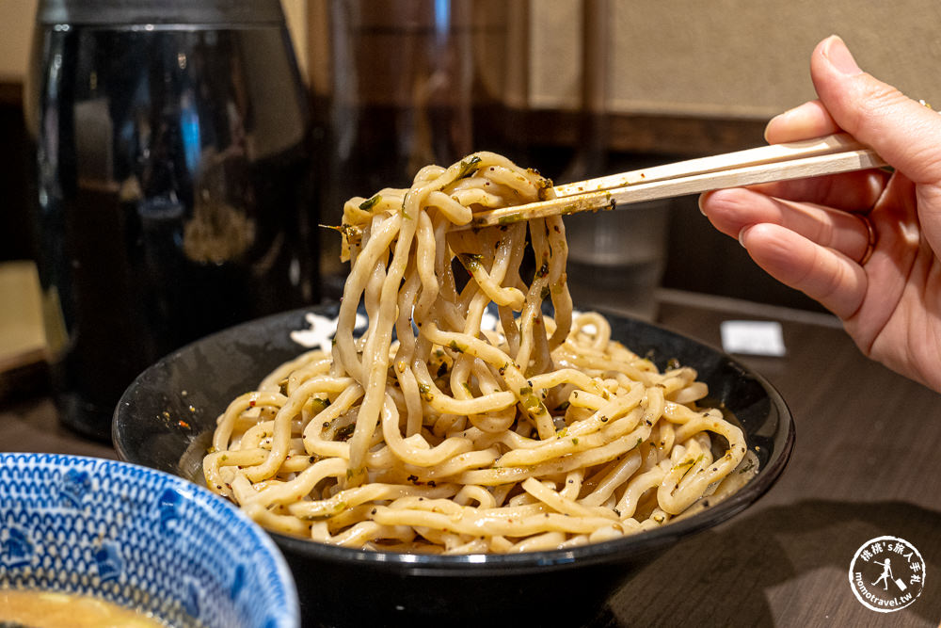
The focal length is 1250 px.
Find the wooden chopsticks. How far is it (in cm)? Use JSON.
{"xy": [693, 179], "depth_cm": 41.6}
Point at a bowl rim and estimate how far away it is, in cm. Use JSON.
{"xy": [540, 555], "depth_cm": 32.4}
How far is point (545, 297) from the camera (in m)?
0.431
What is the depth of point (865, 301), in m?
0.487
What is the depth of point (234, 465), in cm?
40.1
